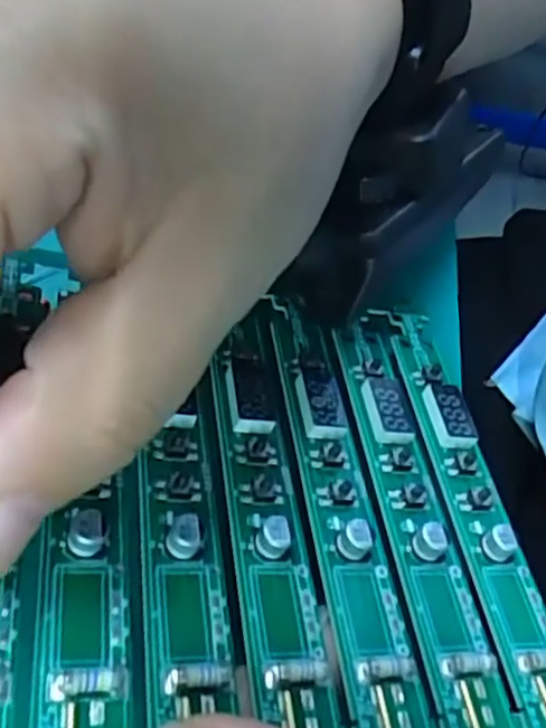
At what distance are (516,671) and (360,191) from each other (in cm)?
10.1

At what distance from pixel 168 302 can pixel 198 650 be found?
5.8 cm

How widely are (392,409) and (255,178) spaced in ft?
0.260

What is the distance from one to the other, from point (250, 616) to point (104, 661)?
2.6cm

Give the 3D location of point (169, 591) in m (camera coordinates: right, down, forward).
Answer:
(-0.018, 0.038, 0.129)

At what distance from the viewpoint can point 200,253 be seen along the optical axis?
106 millimetres

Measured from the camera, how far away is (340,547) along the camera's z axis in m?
0.146

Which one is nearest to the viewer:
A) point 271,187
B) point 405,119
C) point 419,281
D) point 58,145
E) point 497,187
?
point 58,145

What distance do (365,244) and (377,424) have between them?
0.040m

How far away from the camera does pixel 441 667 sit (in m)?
0.137

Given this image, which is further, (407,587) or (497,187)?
(497,187)

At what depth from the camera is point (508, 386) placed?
0.349 metres

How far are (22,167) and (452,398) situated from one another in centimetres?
12.2

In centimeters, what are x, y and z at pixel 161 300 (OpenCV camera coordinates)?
(-1.6, -0.9, 10.5)

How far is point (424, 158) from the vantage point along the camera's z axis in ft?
0.541

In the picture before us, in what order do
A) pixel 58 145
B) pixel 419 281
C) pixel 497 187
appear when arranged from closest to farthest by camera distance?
pixel 58 145 → pixel 419 281 → pixel 497 187

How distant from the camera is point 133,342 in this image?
0.341ft

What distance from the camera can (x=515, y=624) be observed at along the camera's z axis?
14.8 centimetres

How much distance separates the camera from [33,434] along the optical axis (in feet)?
0.326

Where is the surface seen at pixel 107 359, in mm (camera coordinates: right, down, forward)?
(-23, -1, 103)

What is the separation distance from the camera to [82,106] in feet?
0.282

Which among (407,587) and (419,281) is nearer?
(407,587)

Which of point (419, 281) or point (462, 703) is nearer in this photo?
point (462, 703)
